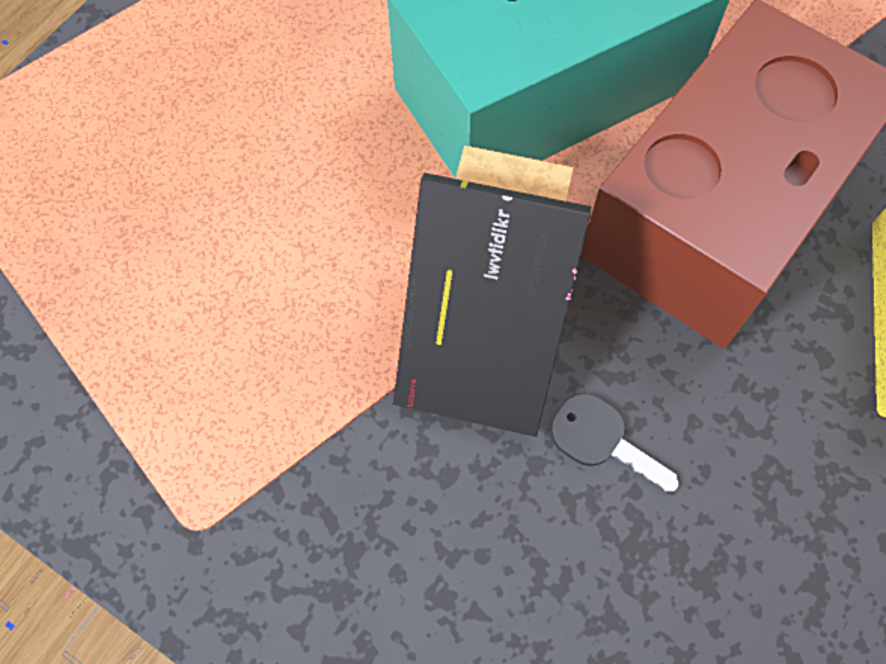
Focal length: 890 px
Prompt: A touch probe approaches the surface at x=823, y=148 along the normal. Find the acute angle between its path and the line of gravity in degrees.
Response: 1

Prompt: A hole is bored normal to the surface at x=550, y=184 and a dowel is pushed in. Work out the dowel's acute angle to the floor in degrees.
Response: 90

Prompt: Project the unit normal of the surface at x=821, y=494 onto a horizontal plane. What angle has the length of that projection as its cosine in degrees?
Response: 90

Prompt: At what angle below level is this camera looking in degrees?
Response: 67

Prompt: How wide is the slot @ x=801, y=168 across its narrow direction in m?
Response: 0.01

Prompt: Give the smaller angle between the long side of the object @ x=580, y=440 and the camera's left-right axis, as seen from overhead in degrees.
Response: 36

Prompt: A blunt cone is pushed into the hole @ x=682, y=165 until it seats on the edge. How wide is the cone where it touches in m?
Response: 0.03

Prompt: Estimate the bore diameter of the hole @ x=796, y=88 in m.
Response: 0.03

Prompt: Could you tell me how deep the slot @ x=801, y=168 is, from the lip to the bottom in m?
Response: 0.01

